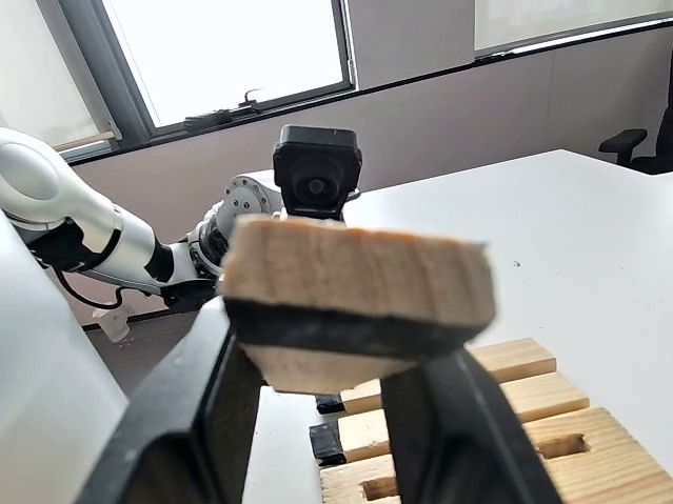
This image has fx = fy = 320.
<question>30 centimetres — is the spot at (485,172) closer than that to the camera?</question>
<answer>no</answer>
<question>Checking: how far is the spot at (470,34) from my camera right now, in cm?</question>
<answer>Maybe 120.8 centimetres.</answer>
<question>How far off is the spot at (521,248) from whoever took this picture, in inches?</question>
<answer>19.5 inches.</answer>
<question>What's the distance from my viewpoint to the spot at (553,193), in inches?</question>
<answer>Roughly 24.7 inches from the viewpoint.</answer>
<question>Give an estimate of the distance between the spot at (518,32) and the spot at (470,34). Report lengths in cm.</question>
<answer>24.5 centimetres</answer>
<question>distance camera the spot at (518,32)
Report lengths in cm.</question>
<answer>About 129.3 centimetres from the camera.</answer>
